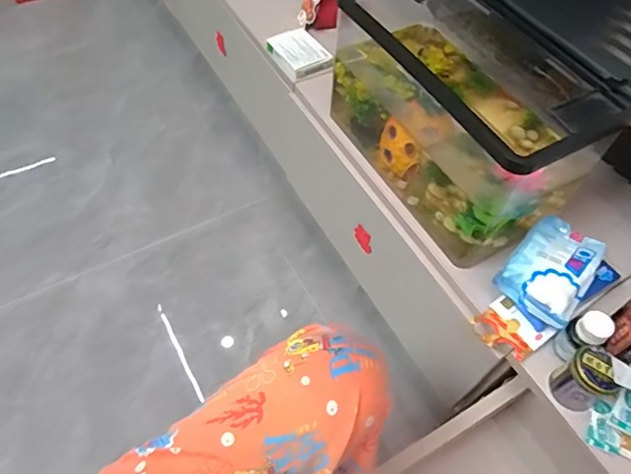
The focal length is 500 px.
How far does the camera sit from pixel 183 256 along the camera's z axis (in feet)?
3.400

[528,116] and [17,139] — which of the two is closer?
[528,116]

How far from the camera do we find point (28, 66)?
1426 mm

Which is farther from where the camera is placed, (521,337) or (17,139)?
(17,139)

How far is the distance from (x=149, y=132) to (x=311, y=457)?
102.6cm

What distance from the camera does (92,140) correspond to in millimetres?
1216

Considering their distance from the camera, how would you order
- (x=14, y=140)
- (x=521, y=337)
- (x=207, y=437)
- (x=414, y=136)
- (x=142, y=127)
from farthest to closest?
(x=14, y=140) > (x=142, y=127) > (x=414, y=136) > (x=521, y=337) > (x=207, y=437)

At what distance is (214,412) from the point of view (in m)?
0.408

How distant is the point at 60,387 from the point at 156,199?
444 millimetres

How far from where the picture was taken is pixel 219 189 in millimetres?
1156

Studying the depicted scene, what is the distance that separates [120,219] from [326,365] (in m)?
0.838

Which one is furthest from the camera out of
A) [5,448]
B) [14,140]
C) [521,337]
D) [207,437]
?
[14,140]

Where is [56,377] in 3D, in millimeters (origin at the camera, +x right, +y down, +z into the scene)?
(-461, 250, 893)

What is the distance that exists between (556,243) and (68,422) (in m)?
0.827

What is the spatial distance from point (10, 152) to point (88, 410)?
86.3cm

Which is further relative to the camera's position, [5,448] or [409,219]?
[5,448]

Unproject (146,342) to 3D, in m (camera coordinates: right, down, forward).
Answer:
(-0.309, 0.193, 0.916)

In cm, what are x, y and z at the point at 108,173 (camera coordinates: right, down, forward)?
(-48.6, -14.9, 117.5)

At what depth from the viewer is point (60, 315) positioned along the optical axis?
0.971 meters

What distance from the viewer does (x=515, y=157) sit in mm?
503

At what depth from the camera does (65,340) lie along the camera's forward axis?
0.932 meters

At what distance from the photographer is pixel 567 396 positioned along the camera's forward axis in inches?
21.00

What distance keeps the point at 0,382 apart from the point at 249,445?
728mm
